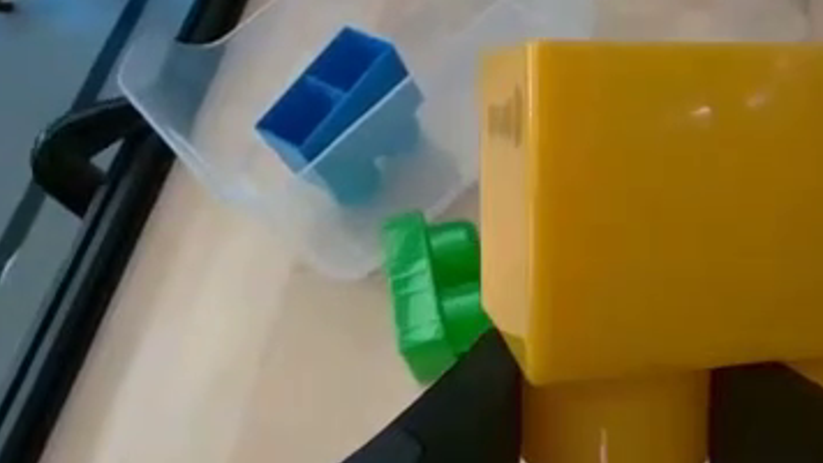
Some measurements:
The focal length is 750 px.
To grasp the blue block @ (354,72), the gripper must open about 61 millimetres.
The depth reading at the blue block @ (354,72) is 337 millimetres.
